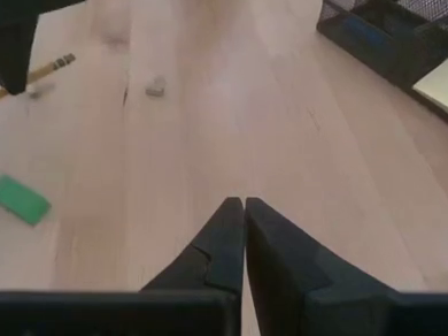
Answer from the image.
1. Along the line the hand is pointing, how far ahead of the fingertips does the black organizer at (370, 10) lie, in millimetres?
approx. 328 mm
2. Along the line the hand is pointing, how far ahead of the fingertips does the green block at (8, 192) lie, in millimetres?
approx. 151 mm
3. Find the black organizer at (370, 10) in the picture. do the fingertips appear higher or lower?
lower
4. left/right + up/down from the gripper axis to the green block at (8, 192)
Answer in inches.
left by 6.3 in, then down by 2.6 in
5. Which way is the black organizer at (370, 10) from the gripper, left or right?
right
